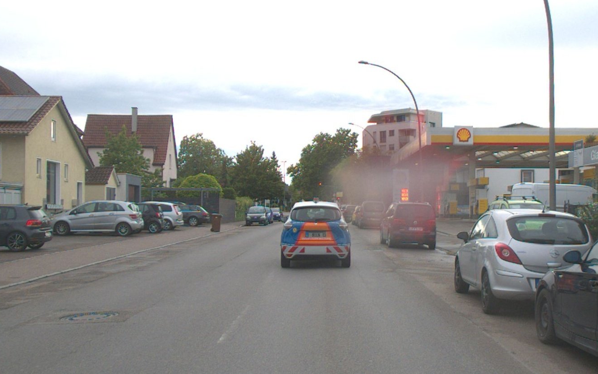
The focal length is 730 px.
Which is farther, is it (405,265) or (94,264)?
(94,264)

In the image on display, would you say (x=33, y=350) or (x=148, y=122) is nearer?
(x=33, y=350)

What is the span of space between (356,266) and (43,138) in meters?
22.9

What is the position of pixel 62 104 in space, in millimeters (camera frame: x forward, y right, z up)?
(38155, -12060, 3996)

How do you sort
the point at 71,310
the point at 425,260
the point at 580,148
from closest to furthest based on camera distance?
the point at 71,310, the point at 425,260, the point at 580,148

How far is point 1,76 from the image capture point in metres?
57.3

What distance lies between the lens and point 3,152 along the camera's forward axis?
33.8 metres

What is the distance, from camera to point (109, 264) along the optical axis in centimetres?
2023

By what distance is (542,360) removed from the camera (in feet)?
22.9

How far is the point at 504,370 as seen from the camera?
651cm

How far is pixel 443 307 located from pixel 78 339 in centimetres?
505

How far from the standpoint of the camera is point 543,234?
1117 cm

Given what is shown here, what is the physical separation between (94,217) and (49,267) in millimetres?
15901

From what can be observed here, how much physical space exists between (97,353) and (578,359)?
492cm

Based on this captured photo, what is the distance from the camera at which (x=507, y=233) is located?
10.1 m

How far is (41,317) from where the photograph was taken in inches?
412

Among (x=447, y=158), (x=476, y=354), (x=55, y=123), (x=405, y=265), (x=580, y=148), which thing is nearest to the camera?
(x=476, y=354)

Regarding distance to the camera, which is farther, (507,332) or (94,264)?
(94,264)

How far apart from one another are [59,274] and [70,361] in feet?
33.9

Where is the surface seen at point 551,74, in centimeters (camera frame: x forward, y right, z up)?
(1925, 677, 288)

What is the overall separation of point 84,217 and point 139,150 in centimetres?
2899

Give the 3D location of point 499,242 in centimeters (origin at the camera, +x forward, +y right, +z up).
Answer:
(1018, 284, -75)

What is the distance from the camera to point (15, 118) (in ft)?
113
